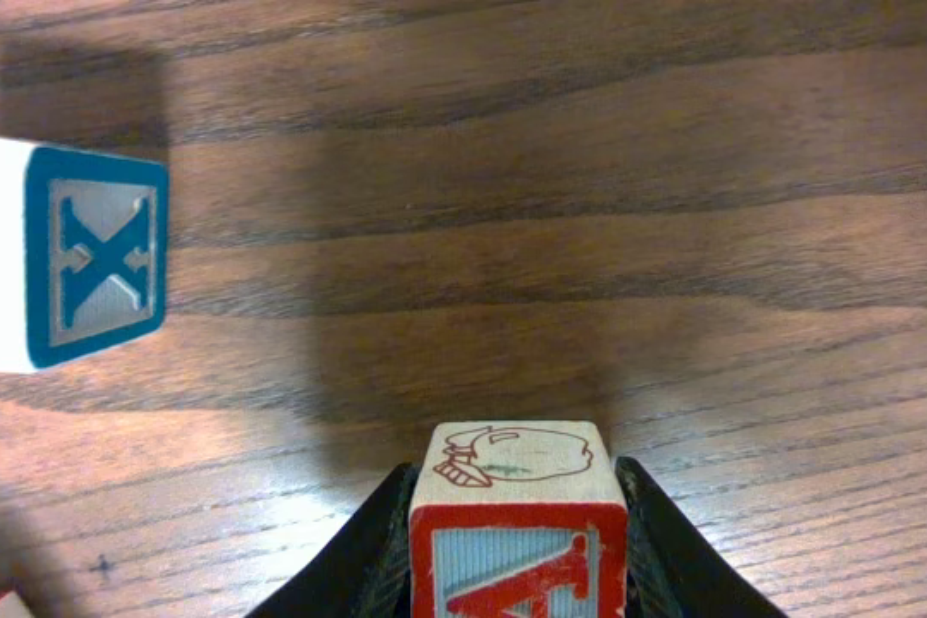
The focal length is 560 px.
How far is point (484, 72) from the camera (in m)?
0.095
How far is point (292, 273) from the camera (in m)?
0.099
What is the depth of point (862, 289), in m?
0.102
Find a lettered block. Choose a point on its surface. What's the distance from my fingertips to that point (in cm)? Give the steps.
Where the fingertips would meet: at (507, 511), depth ~ 9.5 cm
Lettered block: at (519, 512), depth ~ 7.5 cm
Forward = object depth - fingertip depth = 7.5 - 9.5 = -2.0 cm
Right of the fingertips ~ 0.2 cm
Down from the fingertips ~ -0.7 cm
Distance = sqrt(forward**2 + right**2 + down**2) = sqrt((-2.0)**2 + 0.2**2 + (-0.7)**2) = 2.1 cm
